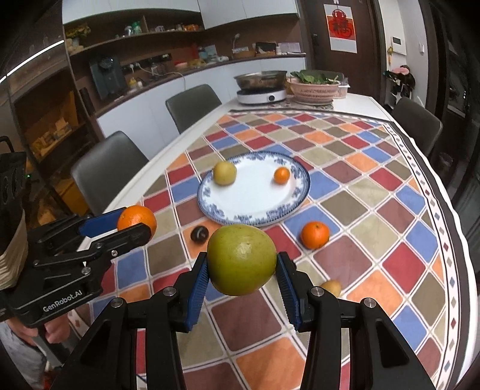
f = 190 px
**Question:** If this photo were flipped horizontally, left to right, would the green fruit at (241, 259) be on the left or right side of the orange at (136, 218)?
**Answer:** left

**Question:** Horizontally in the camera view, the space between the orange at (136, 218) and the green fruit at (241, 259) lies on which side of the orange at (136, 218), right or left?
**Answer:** right

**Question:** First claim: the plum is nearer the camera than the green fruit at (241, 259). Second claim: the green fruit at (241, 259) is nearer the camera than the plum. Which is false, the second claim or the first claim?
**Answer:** the first claim

